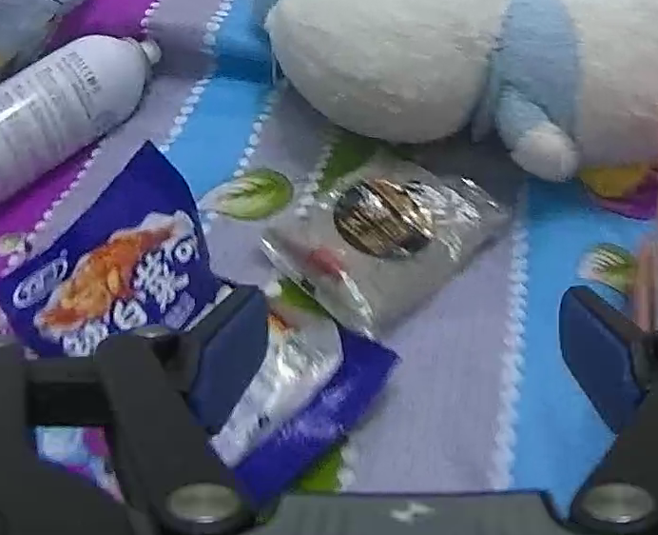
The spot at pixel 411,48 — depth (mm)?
Around 304 mm
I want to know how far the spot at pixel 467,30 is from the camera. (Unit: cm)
Around 30.3 cm
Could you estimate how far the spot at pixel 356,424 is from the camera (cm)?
Around 26.9 cm
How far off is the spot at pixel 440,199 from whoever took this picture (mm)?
Around 325 mm
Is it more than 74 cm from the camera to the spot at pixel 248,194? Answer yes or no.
No
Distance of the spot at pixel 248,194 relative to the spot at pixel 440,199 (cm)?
Around 9.8 cm
